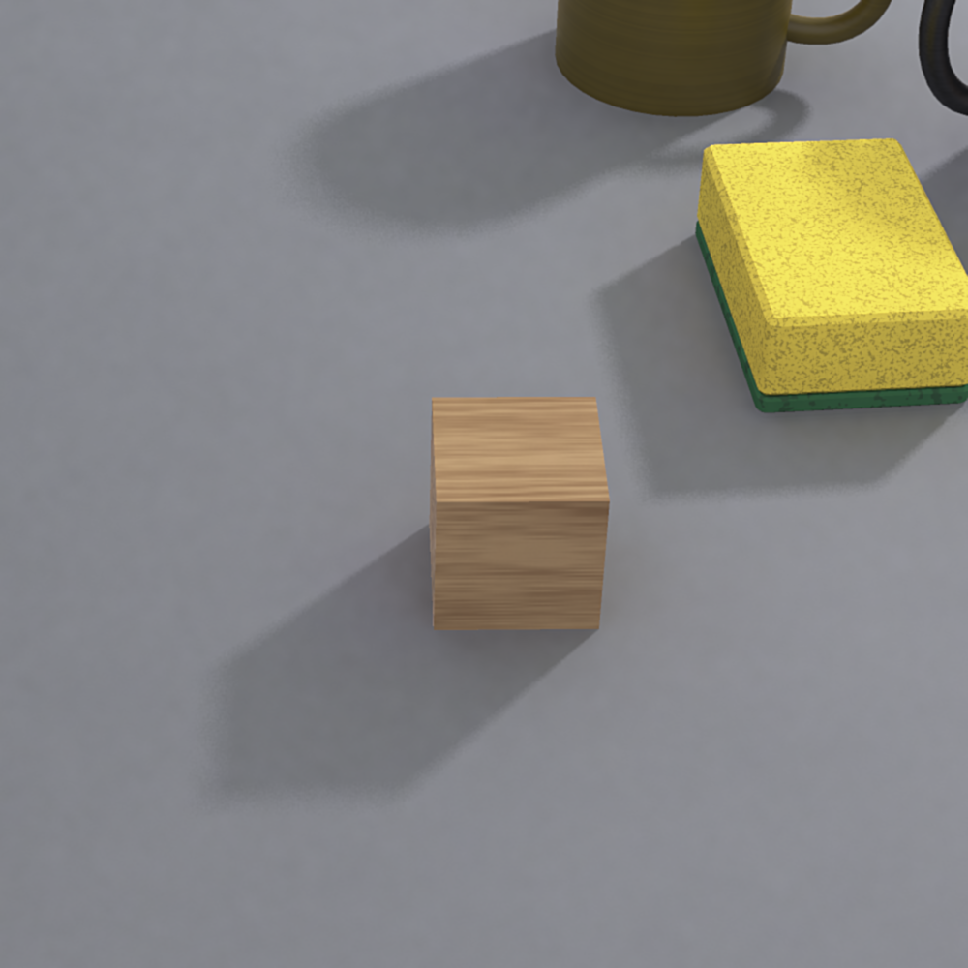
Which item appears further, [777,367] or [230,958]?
[777,367]

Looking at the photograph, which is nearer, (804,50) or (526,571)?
(526,571)

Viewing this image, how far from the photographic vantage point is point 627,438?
685 mm

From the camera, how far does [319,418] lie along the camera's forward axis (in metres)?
0.688

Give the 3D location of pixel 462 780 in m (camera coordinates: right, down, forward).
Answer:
(-0.005, 0.074, 0.575)

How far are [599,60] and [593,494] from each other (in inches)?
11.15

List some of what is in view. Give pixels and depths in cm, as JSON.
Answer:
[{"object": "sponge", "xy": [833, 276], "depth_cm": 69.3}]

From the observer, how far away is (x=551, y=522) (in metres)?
0.595

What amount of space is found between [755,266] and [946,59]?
136mm

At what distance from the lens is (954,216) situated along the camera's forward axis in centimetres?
78.6

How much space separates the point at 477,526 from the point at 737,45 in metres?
0.294

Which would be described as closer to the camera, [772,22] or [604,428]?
[604,428]

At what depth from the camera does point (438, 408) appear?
620 millimetres

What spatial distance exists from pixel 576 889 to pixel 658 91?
368mm

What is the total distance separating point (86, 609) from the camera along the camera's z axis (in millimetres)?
620

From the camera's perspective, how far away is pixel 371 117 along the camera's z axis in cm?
82.6

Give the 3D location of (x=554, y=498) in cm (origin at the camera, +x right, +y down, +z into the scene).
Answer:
(1.8, 0.4, 59.2)

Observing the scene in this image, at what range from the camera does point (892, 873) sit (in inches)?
21.86
